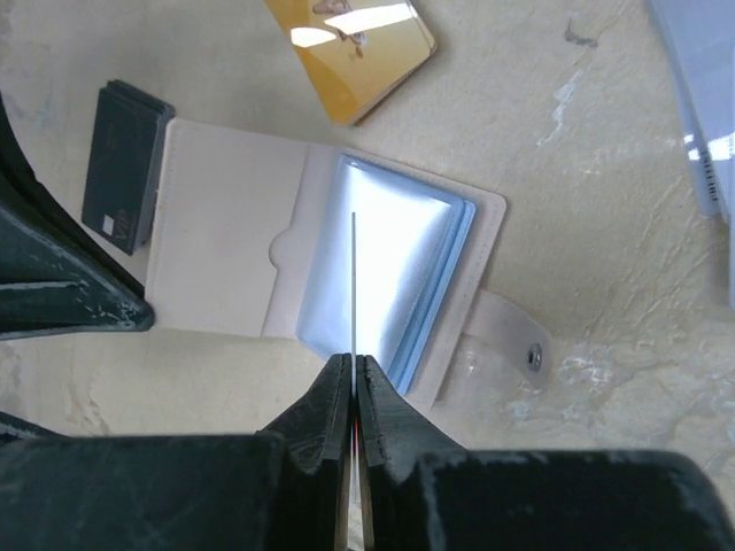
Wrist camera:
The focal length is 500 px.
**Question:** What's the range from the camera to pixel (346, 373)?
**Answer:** 12.3 centimetres.

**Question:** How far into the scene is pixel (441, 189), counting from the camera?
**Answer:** 21.7 centimetres.

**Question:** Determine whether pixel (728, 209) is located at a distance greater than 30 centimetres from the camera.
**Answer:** No.

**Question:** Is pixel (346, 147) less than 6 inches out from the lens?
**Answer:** No.

